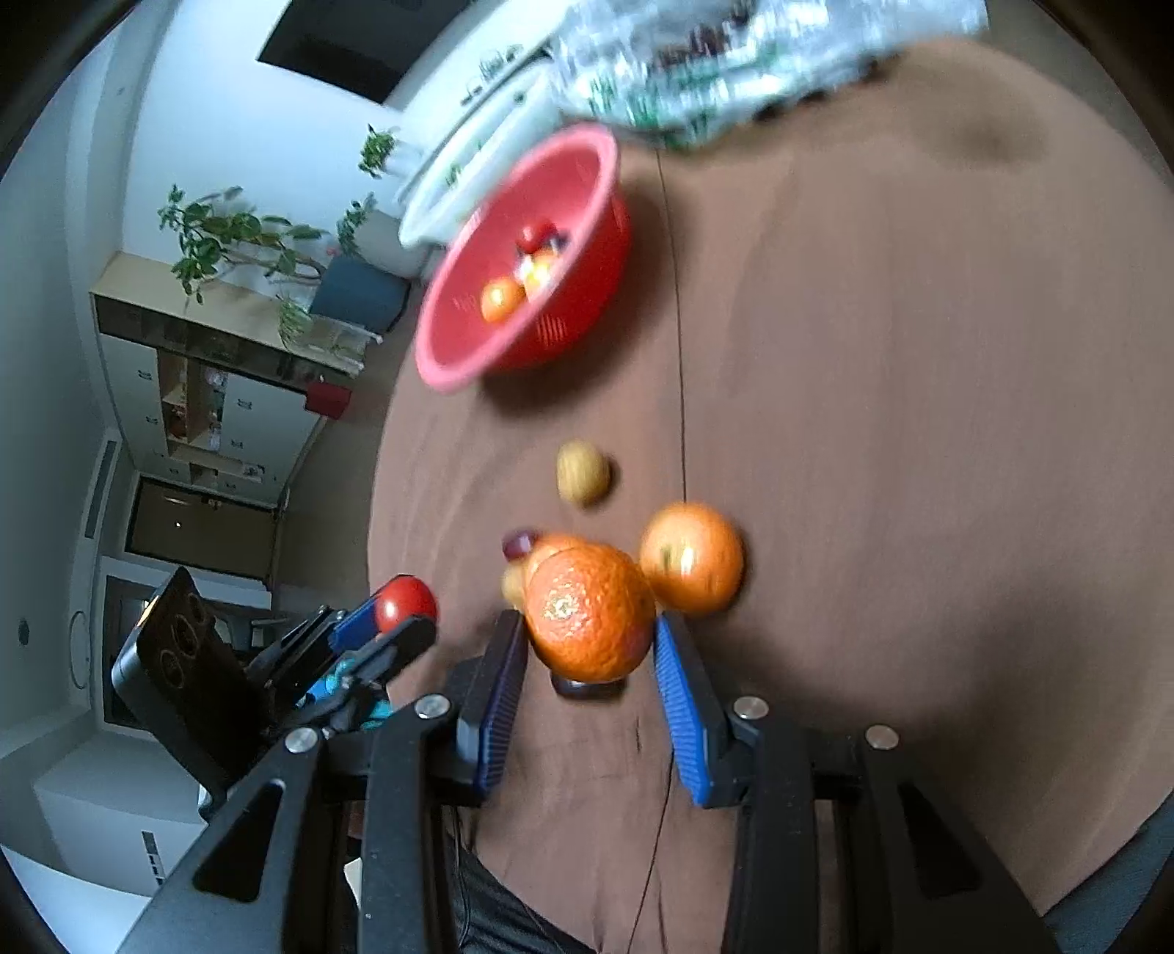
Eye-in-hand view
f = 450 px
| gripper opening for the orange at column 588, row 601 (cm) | 3 |
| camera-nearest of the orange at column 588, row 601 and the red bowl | orange |
